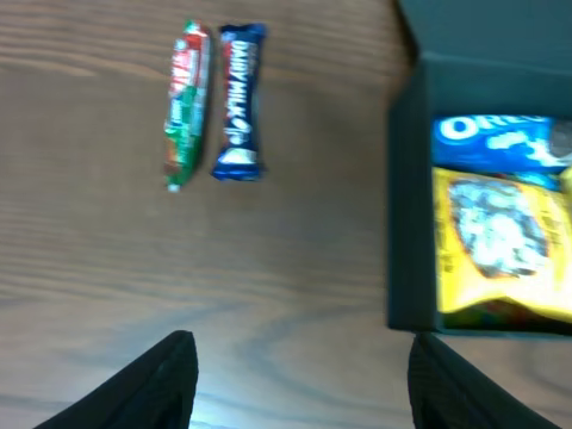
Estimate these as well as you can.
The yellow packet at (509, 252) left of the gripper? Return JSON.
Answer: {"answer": false}
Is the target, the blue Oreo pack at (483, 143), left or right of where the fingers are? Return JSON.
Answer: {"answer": "right"}
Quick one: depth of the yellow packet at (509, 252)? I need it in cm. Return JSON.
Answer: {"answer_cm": 25.4}
